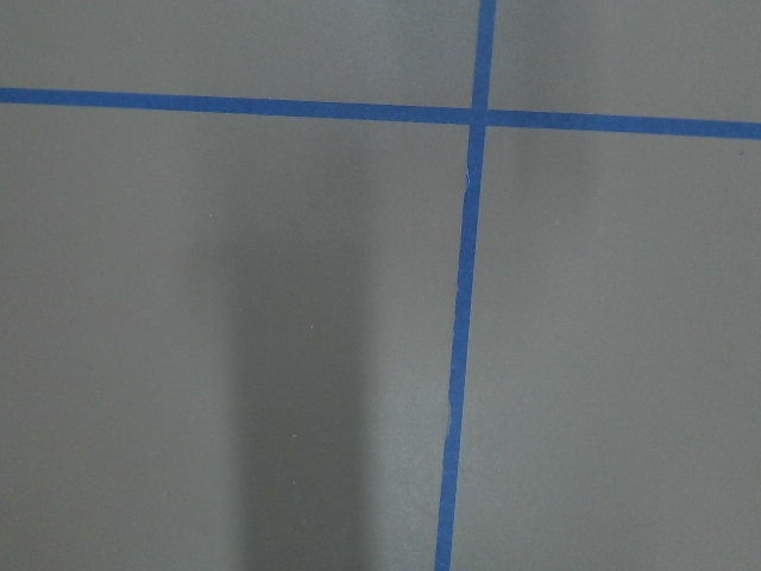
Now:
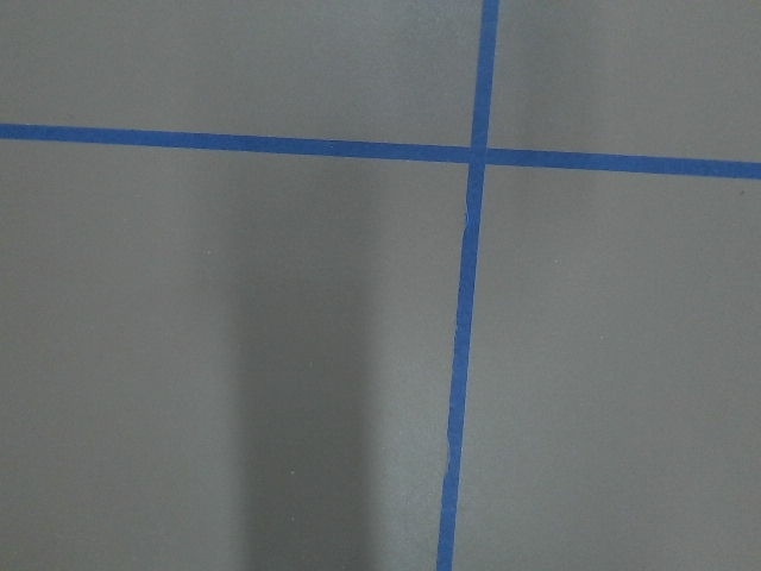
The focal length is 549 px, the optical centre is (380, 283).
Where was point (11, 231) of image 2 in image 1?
[12, 196]
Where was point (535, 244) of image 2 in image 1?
[536, 206]
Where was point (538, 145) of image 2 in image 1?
[538, 106]
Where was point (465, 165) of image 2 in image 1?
[466, 127]
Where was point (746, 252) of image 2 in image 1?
[745, 213]
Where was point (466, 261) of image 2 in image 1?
[467, 223]
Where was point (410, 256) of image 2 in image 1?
[411, 218]
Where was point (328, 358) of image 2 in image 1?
[329, 321]
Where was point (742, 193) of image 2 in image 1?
[742, 153]
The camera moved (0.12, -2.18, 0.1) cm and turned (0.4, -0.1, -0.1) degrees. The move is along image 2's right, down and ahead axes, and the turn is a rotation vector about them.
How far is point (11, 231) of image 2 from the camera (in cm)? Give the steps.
Same point in image 1: (12, 196)
Lens distortion: small
Without the rotation = (12, 196) rotated by (-0.4, 0.1, 0.1) degrees = (14, 199)
Disparity in y = 199 - 231 = -32 px
Pixels from centre = 199 - 283 = -84 px
Depth = (focal length * move down - pixels from centre * move ahead) / disparity = (549 * (-2.18) - (-84) * 0.1) / (-32) = (-1196.82 - (-8.4)) / (-32) = -1188.42 / (-32) = 37.1 cm
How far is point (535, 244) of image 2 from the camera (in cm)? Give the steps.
Same point in image 1: (536, 206)
Lens distortion: small
Without the rotation = (536, 206) rotated by (-0.4, 0.1, 0.1) degrees = (537, 210)
Disparity in y = 210 - 244 = -34 px
Pixels from centre = 210 - 283 = -73 px
Depth = (focal length * move down - pixels from centre * move ahead) / disparity = (549 * (-2.18) - (-73) * 0.1) / (-34) = (-1196.82 - (-7.3)) / (-34) = -1189.52 / (-34) = 35.0 cm
